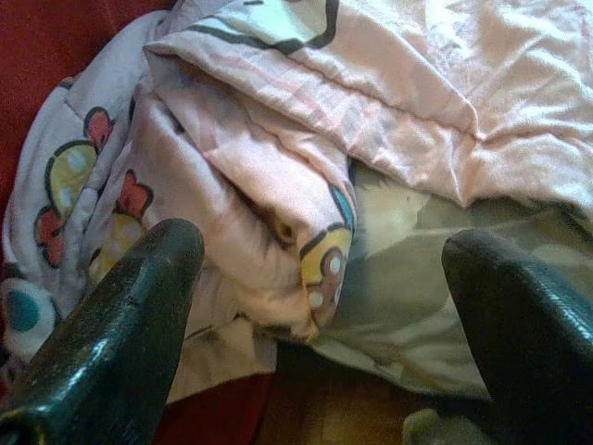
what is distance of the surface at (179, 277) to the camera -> Approx. 0.082 metres.
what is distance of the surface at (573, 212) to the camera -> Approx. 0.210 metres.
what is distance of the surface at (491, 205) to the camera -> Approx. 0.247 metres.
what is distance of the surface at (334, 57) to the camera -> Approx. 0.275 metres.
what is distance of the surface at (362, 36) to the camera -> Approx. 0.280 metres.
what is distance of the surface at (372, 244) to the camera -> Approx. 0.266 metres.
